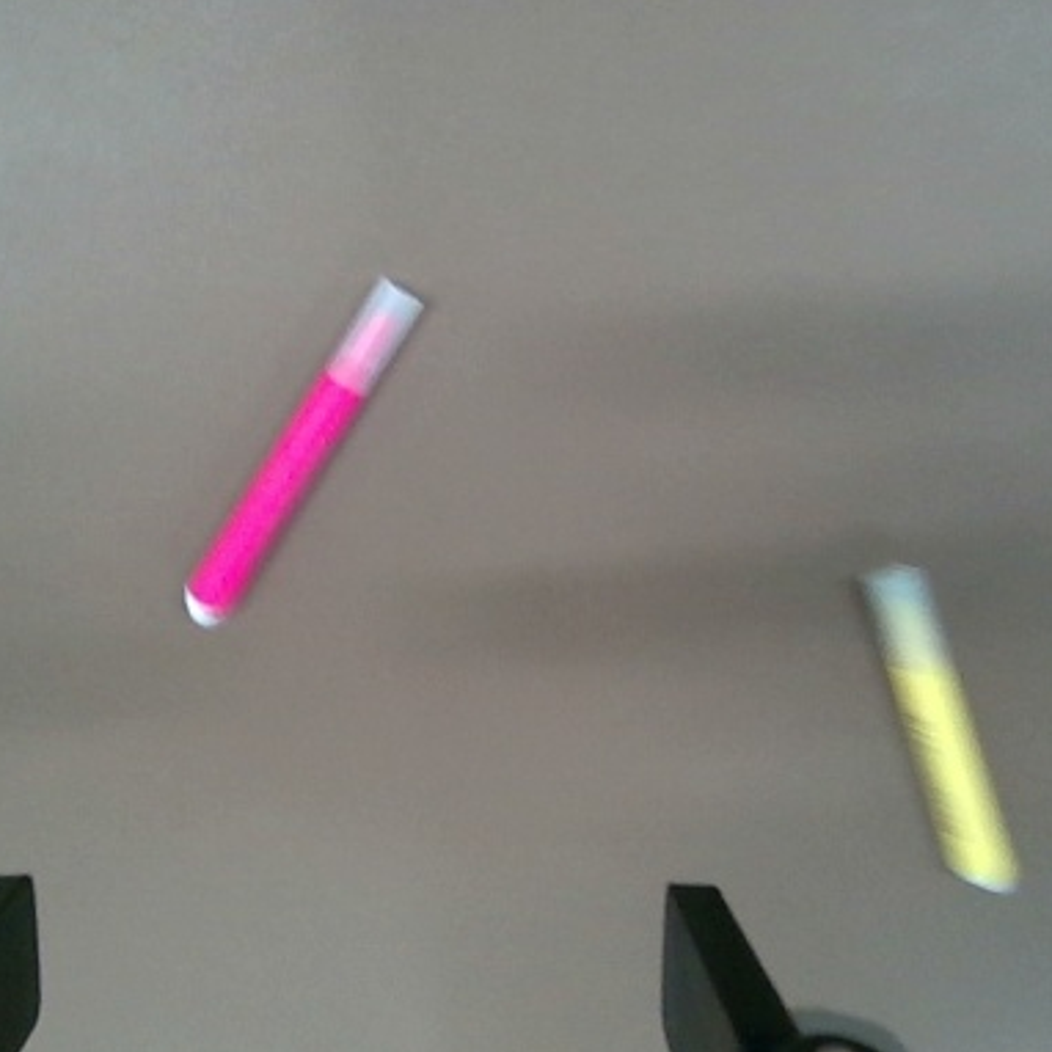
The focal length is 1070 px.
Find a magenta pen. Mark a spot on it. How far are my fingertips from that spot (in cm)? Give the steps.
Where the fingertips would meet: pixel (361, 907), depth ≈ 16.4 cm
Magenta pen: pixel (389, 309), depth ≈ 34.5 cm
Ahead = object depth − fingertip depth = 34.5 − 16.4 = 18.1 cm
Right of the fingertips ≈ -0.3 cm
Down from the fingertips ≈ -12.7 cm
Straight-line distance = √(ahead² + right² + down²) = √(18.1² + (-0.3)² + (-12.7)²) = 22.1 cm
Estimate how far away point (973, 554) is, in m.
0.370
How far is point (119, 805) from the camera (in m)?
0.403
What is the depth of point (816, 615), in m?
0.378
